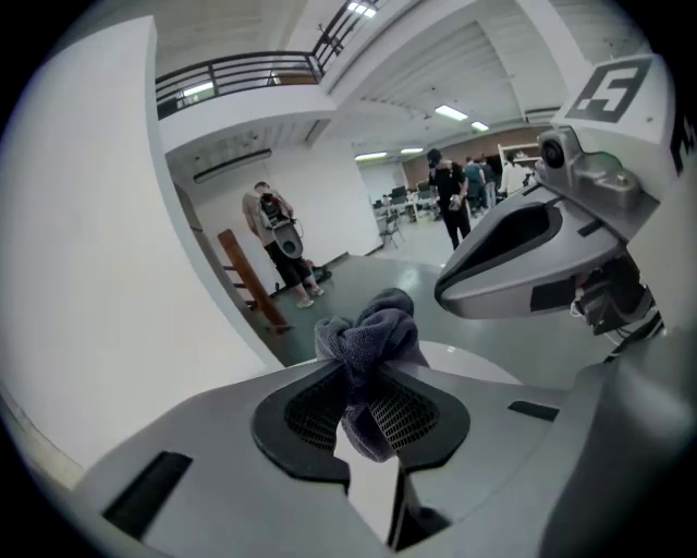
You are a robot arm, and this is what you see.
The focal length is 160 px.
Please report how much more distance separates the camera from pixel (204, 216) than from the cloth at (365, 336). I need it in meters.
1.9

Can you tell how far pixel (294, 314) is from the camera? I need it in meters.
2.1

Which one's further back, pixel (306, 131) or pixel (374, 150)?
pixel (374, 150)

